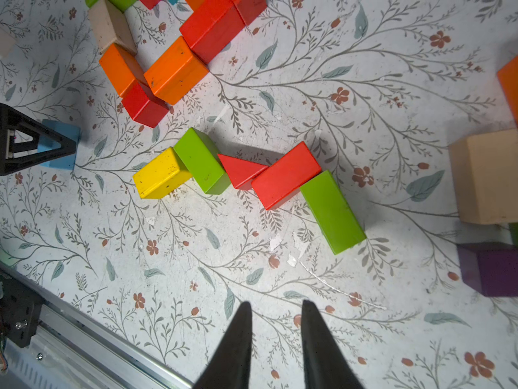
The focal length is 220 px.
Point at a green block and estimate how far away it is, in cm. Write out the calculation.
Position in the image: (339, 224)
Edge pixels: (317, 220), (347, 203)
Size in the image = sqrt((347 - 317)**2 + (220 - 203)**2) = 34 px
Actual size ~ 2.8 cm
Distance = focal length * actual size / size in the image = 220 * 2.8 / 34 = 18.1 cm
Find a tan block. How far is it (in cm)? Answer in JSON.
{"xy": [490, 179], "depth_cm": 15.3}
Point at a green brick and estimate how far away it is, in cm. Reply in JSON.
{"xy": [196, 150], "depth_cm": 21.9}
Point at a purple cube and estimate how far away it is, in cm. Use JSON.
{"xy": [494, 264], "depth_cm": 14.9}
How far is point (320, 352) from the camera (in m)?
0.066
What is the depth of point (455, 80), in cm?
18.5
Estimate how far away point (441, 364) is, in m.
0.178
